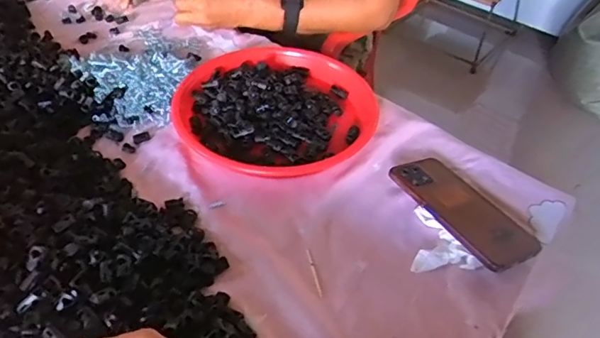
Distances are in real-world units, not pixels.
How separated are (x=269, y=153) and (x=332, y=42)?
1.098ft

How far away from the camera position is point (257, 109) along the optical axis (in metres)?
0.59

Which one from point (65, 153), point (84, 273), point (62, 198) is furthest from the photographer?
point (65, 153)

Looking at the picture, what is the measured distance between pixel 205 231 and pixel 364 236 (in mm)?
165

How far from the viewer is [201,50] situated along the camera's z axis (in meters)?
0.73

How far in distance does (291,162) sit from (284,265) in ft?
0.46

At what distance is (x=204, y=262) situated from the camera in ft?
1.43

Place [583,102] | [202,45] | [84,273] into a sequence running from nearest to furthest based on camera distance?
[84,273] → [202,45] → [583,102]

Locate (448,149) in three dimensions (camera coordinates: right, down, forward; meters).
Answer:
(0.188, -0.025, 0.598)

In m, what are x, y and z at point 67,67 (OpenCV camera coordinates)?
(-0.301, -0.132, 0.613)

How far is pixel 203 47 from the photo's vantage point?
0.74 m

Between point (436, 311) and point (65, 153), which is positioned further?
point (65, 153)

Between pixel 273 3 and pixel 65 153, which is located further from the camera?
pixel 273 3

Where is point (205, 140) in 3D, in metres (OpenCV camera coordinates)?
(-0.116, -0.034, 0.579)

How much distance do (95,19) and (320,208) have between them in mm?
533

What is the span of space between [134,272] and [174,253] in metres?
0.04

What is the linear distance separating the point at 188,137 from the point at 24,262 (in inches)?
8.93

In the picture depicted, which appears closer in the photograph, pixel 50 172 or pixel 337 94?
pixel 50 172

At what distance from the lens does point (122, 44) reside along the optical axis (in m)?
0.72

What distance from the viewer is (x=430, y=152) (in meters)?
0.59

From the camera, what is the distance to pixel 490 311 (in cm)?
44.0

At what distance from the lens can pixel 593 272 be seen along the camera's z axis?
1506 millimetres

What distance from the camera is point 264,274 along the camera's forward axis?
1.476 feet
